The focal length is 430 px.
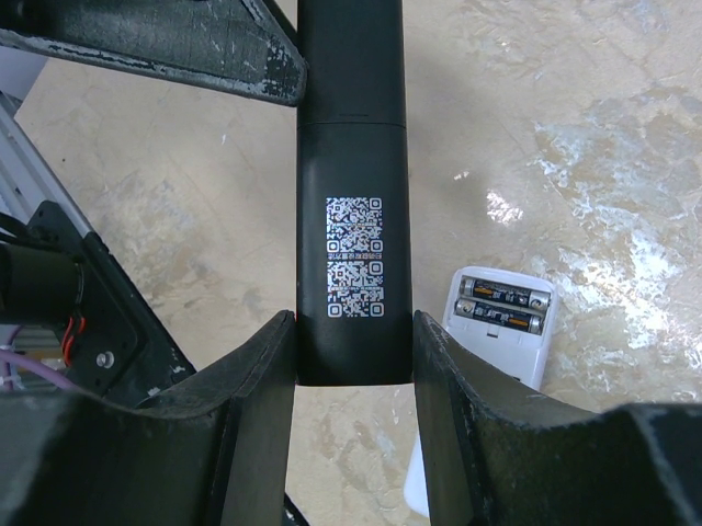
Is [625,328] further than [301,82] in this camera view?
Yes

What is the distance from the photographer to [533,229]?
23.3cm

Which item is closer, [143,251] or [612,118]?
[612,118]

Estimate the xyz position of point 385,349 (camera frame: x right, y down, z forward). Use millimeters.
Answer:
(8, 26, 140)

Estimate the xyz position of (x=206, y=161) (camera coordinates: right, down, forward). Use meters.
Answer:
(-0.122, -0.086, 0.343)

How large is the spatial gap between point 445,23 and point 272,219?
0.565ft

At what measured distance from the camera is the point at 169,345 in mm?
327

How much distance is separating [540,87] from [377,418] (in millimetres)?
212

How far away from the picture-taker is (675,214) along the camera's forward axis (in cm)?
20.7

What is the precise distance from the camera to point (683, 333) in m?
0.199

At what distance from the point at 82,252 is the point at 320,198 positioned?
0.327 meters

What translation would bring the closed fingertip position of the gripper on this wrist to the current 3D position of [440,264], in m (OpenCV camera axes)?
(0.048, -0.021, 0.103)

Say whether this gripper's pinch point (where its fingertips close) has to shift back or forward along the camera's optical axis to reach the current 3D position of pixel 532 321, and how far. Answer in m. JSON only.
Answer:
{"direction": "forward", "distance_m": 0.065}

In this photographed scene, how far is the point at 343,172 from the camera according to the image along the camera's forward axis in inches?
5.61

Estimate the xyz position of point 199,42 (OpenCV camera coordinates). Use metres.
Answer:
(-0.045, -0.064, 0.120)

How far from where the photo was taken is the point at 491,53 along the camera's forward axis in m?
0.257

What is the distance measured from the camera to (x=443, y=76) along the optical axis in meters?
0.268

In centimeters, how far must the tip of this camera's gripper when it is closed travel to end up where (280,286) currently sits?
15.6

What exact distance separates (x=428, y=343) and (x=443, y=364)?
1.8cm

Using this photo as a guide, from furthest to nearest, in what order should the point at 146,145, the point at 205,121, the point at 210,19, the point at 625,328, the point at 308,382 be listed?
the point at 146,145 > the point at 205,121 > the point at 625,328 > the point at 308,382 > the point at 210,19

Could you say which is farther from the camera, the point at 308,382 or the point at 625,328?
the point at 625,328

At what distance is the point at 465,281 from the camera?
23.1cm

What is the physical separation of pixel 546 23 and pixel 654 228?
0.132m

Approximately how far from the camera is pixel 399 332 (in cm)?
14.1

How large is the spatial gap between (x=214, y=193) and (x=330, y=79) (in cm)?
21.6

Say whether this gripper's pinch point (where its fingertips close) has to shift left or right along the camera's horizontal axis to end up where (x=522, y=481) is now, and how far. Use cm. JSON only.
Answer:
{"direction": "right", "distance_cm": 2.2}

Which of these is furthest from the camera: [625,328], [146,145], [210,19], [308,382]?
[146,145]
